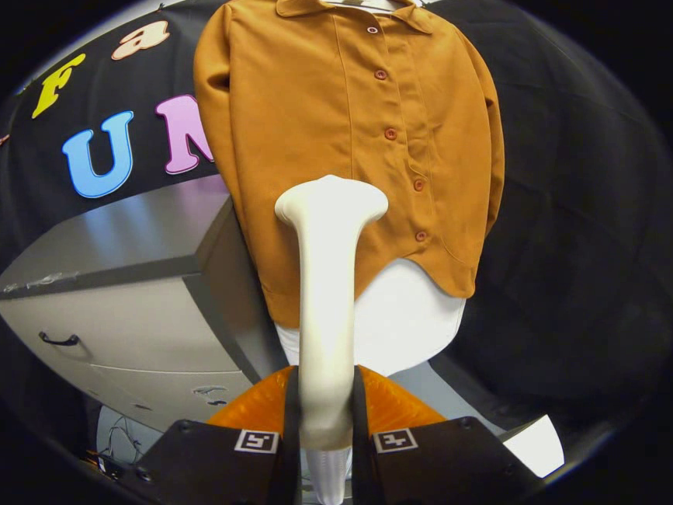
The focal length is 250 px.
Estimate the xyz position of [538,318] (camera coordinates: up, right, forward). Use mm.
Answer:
(-218, 610, 557)

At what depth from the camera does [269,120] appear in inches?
9.11

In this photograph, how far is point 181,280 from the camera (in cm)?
15.6

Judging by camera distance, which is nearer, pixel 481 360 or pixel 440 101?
pixel 440 101

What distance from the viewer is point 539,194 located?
0.52 meters

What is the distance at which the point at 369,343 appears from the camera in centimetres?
39.3

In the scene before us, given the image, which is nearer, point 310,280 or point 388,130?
point 310,280

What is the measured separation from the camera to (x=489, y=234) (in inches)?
28.55

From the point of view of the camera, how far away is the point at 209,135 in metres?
0.23

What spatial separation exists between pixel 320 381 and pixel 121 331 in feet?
0.69

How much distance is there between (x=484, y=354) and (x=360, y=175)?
886mm

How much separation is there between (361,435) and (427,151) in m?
0.33

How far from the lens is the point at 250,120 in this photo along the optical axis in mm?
226

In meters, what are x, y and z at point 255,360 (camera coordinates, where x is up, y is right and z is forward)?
(-0.143, -0.092, 0.257)

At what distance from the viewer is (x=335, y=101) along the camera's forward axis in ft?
0.78

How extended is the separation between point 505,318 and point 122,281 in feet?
3.05

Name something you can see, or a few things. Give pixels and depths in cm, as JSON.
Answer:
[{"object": "orange shirt", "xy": [338, 143], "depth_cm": 26.0}, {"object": "garment steamer", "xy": [328, 298], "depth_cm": 13.4}, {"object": "button placket", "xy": [392, 135], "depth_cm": 27.0}, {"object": "grey cabinet", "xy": [136, 298], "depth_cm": 15.4}]
